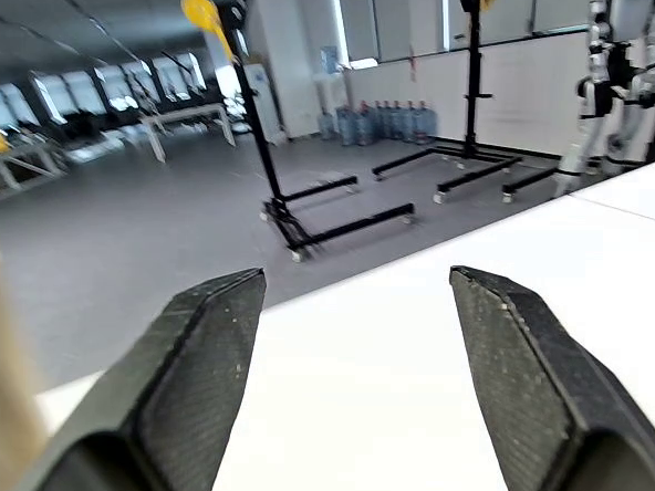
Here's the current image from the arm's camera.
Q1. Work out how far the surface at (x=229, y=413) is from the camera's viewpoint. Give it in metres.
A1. About 0.076 m from the camera.

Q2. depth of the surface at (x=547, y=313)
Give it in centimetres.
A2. The camera is 6.2 cm from the surface at (x=547, y=313).

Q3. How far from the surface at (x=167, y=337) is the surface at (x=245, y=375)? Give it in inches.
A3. It's about 1.2 in.

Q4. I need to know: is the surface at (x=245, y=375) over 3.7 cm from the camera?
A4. Yep.

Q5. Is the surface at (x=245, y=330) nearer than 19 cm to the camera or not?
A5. Yep.

